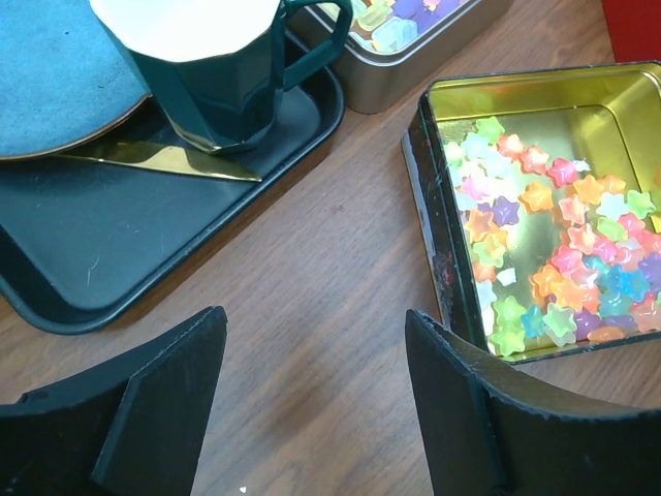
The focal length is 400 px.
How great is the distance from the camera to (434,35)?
0.25 m

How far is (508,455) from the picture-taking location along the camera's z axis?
65mm

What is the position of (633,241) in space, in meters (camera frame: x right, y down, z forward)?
(0.205, -0.007, 0.275)

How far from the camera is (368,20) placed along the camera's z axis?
301mm

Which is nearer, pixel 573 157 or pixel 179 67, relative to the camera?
pixel 179 67

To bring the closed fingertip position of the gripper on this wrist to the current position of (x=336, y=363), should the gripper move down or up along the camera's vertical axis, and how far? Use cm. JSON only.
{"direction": "down", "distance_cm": 4.5}

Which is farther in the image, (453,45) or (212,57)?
(453,45)

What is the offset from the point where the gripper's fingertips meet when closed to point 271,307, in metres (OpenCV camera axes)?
(-0.034, 0.011, 0.108)

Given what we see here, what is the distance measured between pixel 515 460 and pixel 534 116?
11.62 inches

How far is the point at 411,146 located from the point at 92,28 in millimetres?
240

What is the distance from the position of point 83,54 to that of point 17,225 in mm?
126

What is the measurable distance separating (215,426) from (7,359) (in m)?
0.13

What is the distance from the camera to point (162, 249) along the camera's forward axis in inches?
10.16

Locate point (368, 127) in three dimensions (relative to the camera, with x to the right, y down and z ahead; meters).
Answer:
(0.023, -0.090, 0.292)

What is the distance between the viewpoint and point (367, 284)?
265 mm

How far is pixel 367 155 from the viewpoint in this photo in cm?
28.7

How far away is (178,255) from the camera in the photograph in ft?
0.77

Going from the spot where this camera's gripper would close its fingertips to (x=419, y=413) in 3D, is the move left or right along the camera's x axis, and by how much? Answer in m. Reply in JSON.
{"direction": "right", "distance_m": 0.034}

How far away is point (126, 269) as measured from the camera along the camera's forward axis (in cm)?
25.3

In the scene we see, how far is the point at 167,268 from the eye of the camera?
23.2cm

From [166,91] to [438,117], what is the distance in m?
0.18

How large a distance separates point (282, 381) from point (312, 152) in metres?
0.14

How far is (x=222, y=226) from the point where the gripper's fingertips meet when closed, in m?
0.12

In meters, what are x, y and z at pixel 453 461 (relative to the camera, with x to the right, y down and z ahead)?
(0.027, 0.049, 0.093)

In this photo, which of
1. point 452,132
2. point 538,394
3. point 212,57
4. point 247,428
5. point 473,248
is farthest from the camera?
point 452,132

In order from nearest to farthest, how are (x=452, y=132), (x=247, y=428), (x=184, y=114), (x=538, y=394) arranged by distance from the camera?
(x=538, y=394)
(x=184, y=114)
(x=247, y=428)
(x=452, y=132)
